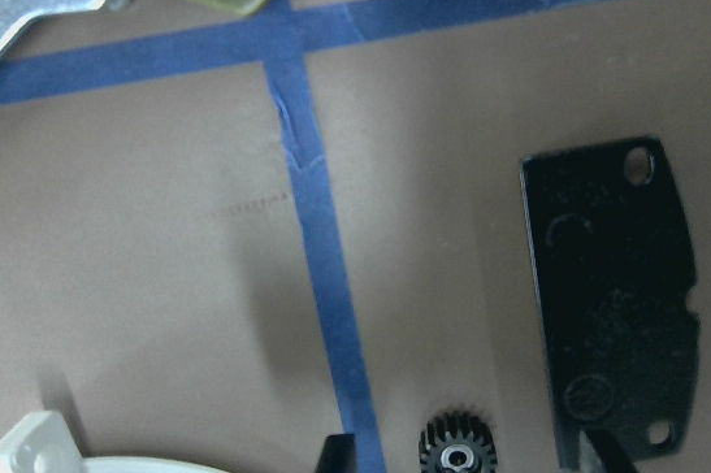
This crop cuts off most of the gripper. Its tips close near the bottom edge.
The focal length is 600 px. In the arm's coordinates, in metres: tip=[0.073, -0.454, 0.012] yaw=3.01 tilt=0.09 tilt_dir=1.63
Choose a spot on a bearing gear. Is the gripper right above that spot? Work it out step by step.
Bearing gear: pixel (458, 456)
Spot straight below the gripper: (463, 448)
Offset right in the picture ≈ -0.001 m
Offset up in the picture ≈ -0.004 m
Picture right, in the arm's axes = (cos(yaw), sin(yaw)) = (cos(3.01), sin(3.01)) = (-0.991, 0.131)
Picture up, in the arm's axes = (-sin(yaw), cos(yaw)) = (-0.131, -0.991)
Move = offset right × picture right + offset up × picture up = -0.001 × (-0.991, 0.131) + (-0.004) × (-0.131, -0.991) = (0.002, 0.004) m
Target = tip + move = (0.073, -0.454) + (0.002, 0.004) = (0.075, -0.450) m
Length of the move = √(0.002² + 0.004²) = 0.004 m
Lined up (within 0.02 m)? 0.004 < 0.02, so yes
